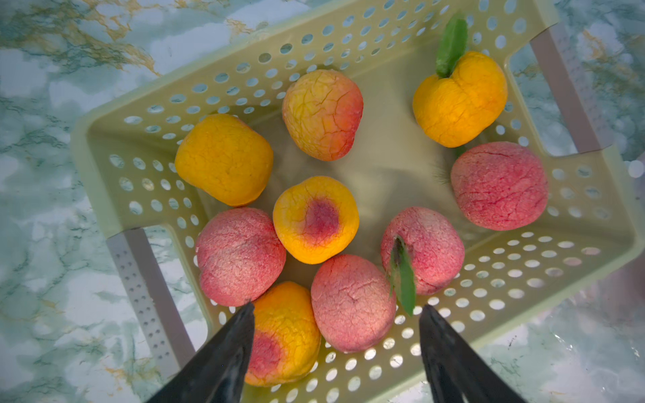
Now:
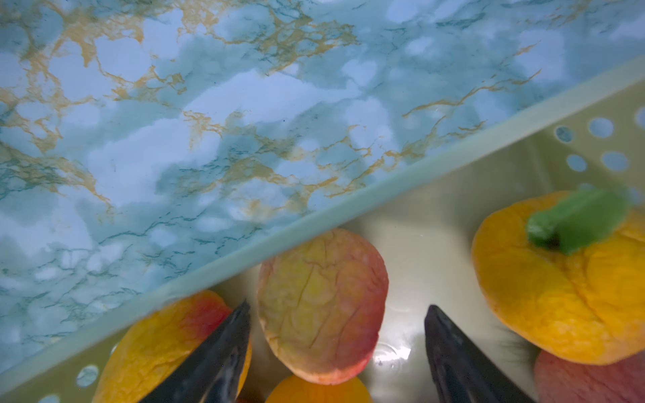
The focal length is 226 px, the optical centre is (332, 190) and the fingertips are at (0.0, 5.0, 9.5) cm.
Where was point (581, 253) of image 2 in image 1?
[456, 66]
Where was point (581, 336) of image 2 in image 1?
[458, 104]
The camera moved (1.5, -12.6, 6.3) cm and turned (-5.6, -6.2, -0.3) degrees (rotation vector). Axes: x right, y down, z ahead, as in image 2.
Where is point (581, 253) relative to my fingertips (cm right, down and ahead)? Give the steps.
Match in image 1: (456, 66)
Lens distortion: small, but non-square pixels can throw off triangulation
Depth ≈ 8.6 cm
Right of the camera = (x - centre x) × depth / focal length = (581 - 332) × 8.6 / 226 = 9.5 cm
Down from the camera = (y - centre y) × depth / focal length = (253 - 190) × 8.6 / 226 = 2.4 cm
From the fingertips = (right, down, depth) - fingertips = (9.5, 2.4, 8.6) - (0.0, 5.0, 9.5) = (9.5, -2.6, -0.9) cm
Between the fingers? no
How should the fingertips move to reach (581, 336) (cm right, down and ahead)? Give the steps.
Match in image 1: (458, 104)
Lens distortion: small
Corrected for the turn = (458, 104) rotated by (5.6, 6.2, 0.3) degrees = (500, 71)
Shift in y = 71 - 336 = -265 px
Pixels from centre = 71 - 190 = -119 px
Depth = (focal length × move down - pixels from centre × move ahead) / shift = (226 × (-12.6) - (-119) × 6.3) / (-265) = (-2847.6 - (-749.7)) / (-265) = -2097.9 / (-265) = 7.9 cm
Right of the camera ≈ 8.7 cm
Down from the camera ≈ 4.9 cm
From the fingertips = (right, down, depth) - fingertips = (8.7, 4.9, 7.9) - (0.0, 5.0, 9.5) = (8.7, -0.1, -1.6) cm
Between the fingers? no
